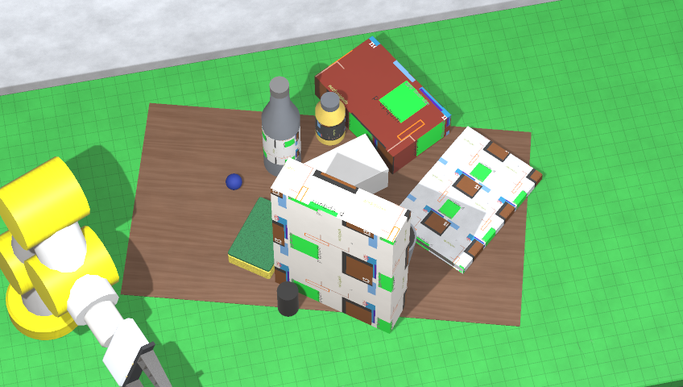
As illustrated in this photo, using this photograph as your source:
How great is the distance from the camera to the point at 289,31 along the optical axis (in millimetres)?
4236

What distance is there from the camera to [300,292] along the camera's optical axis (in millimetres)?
3732

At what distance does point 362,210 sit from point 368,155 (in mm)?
335

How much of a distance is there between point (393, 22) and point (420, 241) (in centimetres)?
63.4

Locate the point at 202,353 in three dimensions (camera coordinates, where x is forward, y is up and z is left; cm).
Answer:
(368.6, -24.6, 21.4)

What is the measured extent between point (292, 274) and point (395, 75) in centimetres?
39.5

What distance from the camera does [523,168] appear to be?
3.828 meters

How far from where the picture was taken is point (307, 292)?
3.719 m

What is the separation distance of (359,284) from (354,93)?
384 mm

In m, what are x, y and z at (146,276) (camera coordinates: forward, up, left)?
(3.751, -0.129, 0.306)

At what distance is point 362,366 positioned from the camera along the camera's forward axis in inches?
144.70

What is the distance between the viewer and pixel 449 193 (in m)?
3.806

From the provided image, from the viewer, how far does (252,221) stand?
376.3 centimetres

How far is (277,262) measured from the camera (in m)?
3.682

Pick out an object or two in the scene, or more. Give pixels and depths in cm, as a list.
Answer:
- box [341,244]: 352.8 cm
- bottle [280,127]: 371.2 cm

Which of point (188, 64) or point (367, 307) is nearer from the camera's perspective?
point (367, 307)
